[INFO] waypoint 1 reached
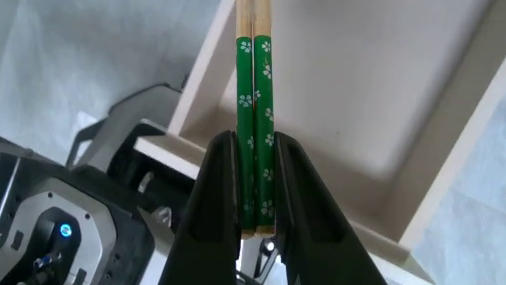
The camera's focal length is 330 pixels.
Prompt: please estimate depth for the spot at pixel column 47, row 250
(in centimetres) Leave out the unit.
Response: 36.4

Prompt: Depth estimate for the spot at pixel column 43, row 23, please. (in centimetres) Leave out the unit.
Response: 108.7

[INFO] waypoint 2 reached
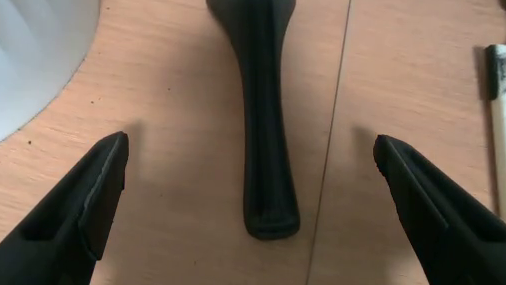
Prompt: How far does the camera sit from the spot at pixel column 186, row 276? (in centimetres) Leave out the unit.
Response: 14.2

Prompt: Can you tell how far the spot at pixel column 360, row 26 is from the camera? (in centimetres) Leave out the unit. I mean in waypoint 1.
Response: 56.1

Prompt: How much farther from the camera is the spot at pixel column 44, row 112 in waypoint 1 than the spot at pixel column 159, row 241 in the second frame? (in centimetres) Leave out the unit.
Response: 97.7

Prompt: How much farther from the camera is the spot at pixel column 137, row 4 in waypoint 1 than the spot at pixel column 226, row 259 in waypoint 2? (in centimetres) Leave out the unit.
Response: 89.1

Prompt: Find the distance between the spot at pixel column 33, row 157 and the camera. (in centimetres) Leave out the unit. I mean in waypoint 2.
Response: 15.7

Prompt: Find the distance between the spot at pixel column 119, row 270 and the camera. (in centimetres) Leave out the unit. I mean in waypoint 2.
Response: 14.0

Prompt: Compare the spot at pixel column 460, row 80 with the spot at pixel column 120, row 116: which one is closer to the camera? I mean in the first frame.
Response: spot at pixel column 460, row 80

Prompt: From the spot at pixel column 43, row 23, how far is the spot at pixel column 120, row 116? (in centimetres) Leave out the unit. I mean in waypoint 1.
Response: 59.6

